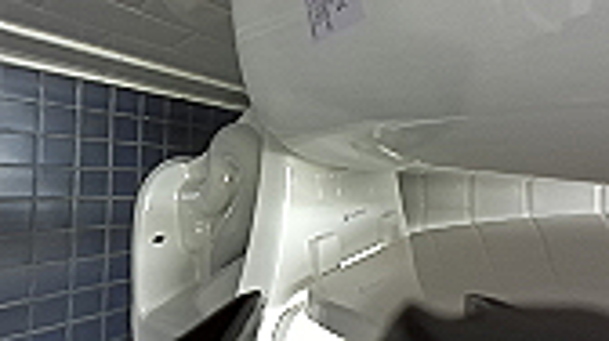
- Can you estimate how far the dark blue floor tiles at column 56, row 183 is from point column 273, row 277? Reply in plain English.
- Taking depth into account, point column 273, row 277 and the dark blue floor tiles at column 56, row 183 are 454 mm apart.
- how far away is point column 139, row 190 from point column 92, row 121
Reply in plain English.
- Measured in 3D, the distance from point column 92, row 121 to point column 139, row 190 is 149 mm.
- How far back from the lens is the dark blue floor tiles at column 56, row 183? Reply in plain English.
- Looking through the camera, the dark blue floor tiles at column 56, row 183 is about 541 mm away.
- please estimate depth for point column 77, row 99
Reply in plain English.
- From the viewpoint of this photo, point column 77, row 99 is 569 mm away.
- Point column 273, row 56 vs point column 273, row 277, which is nearer the lens? Reply in plain English.
- Looking at point column 273, row 56 and point column 273, row 277, the camera sits closer to point column 273, row 56.
- is the camera less than 1000 mm away from point column 139, row 190
(yes/no)
- Yes.
- Which has the larger distance to the camera, point column 527, row 186 or point column 92, row 121? Reply in plain English.
- In this photo, of point column 527, row 186 and point column 92, row 121, the more distant one is point column 92, row 121.
